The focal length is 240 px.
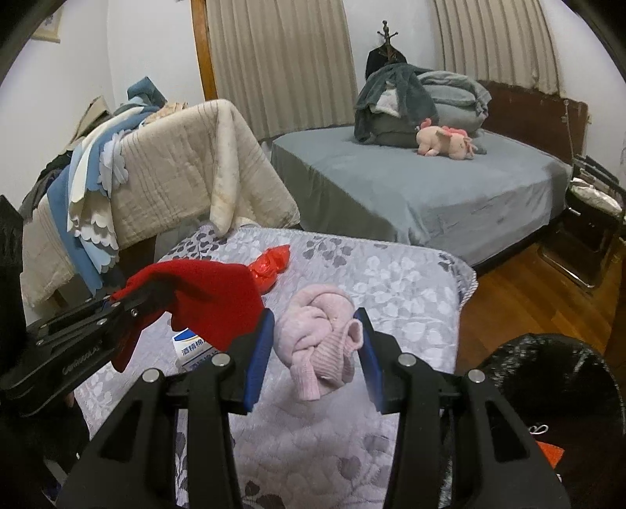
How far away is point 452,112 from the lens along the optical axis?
0.95 metres

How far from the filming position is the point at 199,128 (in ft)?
1.44

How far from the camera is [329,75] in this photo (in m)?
2.02

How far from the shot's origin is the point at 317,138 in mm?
1573

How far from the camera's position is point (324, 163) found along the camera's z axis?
3.404 ft

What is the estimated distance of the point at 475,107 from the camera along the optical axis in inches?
34.45

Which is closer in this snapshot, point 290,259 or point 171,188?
point 290,259

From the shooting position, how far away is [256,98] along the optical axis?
6.389ft

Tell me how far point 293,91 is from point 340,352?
2.60 m

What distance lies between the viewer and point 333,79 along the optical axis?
81.09 inches

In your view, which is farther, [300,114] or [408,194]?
[300,114]

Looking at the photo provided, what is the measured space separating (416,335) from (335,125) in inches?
103.78

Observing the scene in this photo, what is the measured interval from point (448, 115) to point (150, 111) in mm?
1370

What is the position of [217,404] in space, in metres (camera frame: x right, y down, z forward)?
(-0.028, 0.043, 0.056)

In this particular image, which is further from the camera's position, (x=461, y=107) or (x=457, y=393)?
(x=461, y=107)

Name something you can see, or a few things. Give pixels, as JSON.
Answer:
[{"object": "black bag", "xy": [548, 392]}]

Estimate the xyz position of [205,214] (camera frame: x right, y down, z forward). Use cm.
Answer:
(-28.4, -10.9, 57.4)

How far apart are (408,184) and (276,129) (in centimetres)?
200.0
